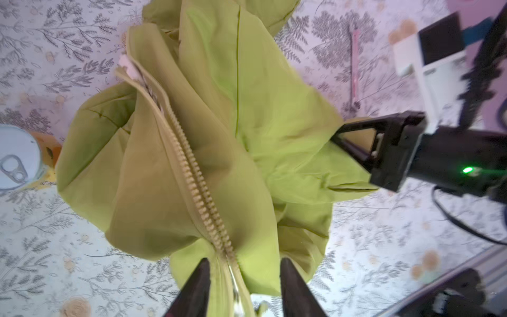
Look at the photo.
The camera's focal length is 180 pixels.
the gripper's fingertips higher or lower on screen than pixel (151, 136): lower
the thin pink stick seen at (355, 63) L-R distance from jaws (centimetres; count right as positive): 22.3
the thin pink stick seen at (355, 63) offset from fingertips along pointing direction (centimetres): 33.6
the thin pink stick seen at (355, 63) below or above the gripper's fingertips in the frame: above
